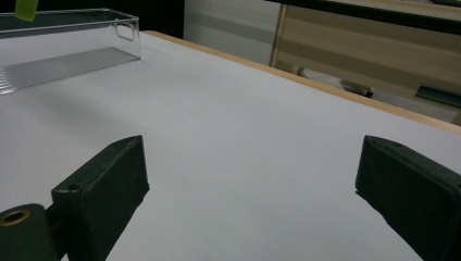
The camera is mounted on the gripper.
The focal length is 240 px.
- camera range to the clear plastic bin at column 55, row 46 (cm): 32.7
